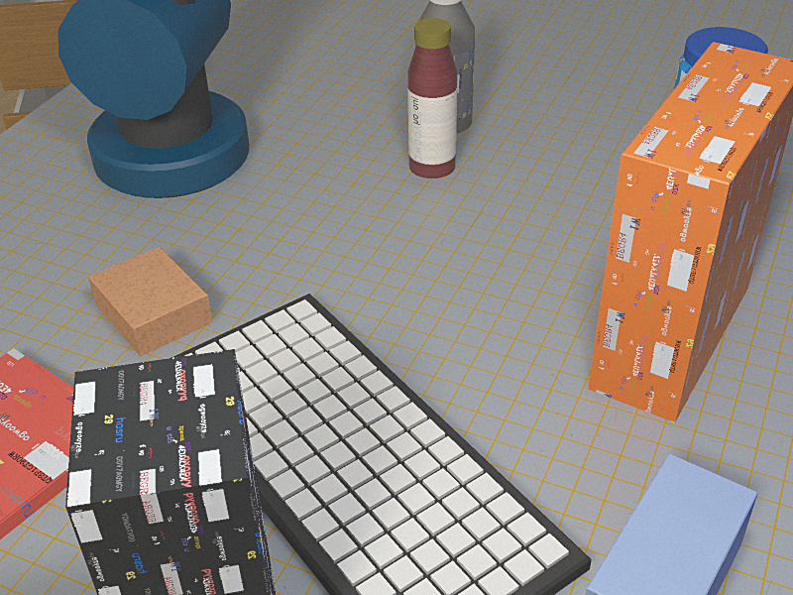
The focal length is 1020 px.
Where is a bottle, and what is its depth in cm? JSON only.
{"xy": [432, 101], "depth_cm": 86.2}
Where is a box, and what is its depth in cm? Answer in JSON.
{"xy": [689, 226], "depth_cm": 58.7}
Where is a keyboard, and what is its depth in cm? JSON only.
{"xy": [380, 472], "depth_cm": 63.4}
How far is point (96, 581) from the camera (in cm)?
42.4
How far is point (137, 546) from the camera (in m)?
0.415
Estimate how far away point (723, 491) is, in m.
0.572
